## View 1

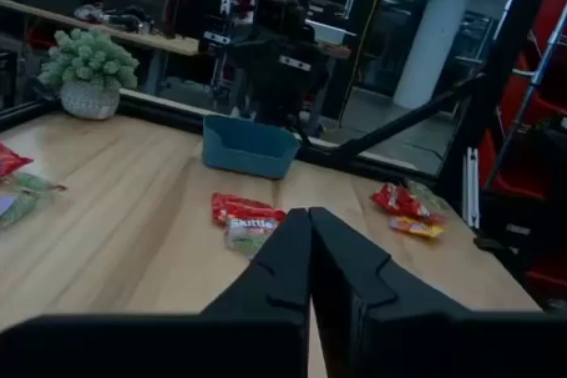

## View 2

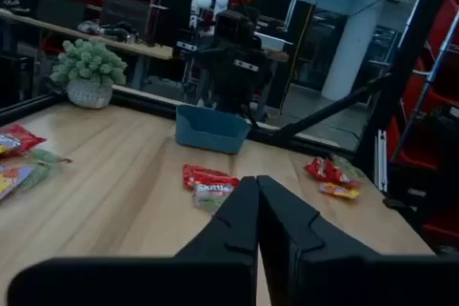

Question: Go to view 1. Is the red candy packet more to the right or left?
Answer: Right.

